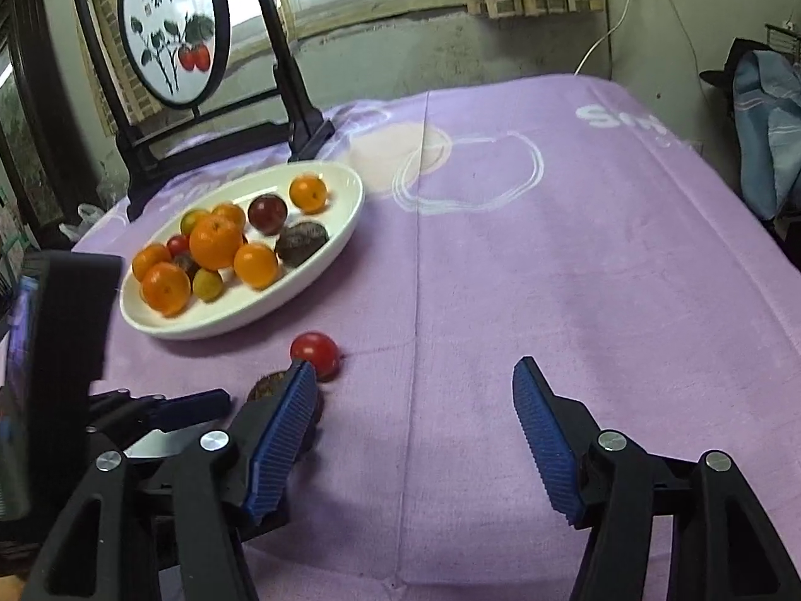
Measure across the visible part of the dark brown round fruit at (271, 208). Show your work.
Real size ≈ 3.6 cm
Edges: (256, 228), (280, 197)
Size in the image = sqrt((280 - 256)^2 + (228 - 197)^2) = 39 px
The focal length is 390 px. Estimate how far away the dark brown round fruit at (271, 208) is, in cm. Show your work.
Distance from the camera = focal length * real size / size in the image = 390 * 3.6 / 39 = 36.0 cm
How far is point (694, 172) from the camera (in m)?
0.290
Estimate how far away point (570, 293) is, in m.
0.224
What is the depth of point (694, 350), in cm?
17.0
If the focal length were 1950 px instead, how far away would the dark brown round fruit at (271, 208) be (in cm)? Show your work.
Distance from the camera = focal length * real size / size in the image = 1950 * 3.6 / 39 = 180.0 cm
